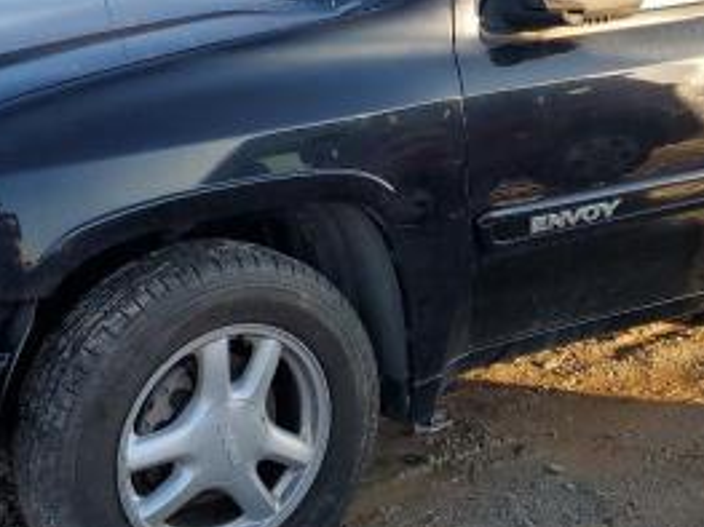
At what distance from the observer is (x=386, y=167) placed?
3058 millimetres

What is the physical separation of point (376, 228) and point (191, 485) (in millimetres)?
695

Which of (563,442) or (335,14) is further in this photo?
(563,442)

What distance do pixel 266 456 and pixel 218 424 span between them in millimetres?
157

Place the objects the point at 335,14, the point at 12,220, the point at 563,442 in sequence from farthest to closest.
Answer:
the point at 563,442, the point at 335,14, the point at 12,220

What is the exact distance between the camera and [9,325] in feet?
8.94

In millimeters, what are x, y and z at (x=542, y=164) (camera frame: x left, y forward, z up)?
(-453, 3278, 236)

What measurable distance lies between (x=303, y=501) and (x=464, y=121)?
933 mm

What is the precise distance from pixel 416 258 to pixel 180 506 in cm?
75

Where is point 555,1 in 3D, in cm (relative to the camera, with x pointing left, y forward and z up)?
(-46, 311, 60)

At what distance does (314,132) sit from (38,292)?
67 cm

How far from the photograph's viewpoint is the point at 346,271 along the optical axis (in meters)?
3.24

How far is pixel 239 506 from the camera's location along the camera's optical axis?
10.2ft

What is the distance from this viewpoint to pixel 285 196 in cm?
295

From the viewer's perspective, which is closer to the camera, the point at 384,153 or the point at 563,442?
the point at 384,153

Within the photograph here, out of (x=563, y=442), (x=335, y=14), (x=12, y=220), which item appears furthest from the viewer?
(x=563, y=442)

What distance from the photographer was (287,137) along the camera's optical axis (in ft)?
9.62

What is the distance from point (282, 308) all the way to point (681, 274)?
125 cm

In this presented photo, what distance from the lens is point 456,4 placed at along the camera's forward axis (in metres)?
3.19

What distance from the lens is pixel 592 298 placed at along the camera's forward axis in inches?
139

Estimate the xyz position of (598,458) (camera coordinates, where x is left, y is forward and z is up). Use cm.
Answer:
(-67, 379, -53)

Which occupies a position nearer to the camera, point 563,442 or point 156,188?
point 156,188

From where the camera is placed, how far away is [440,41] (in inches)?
124
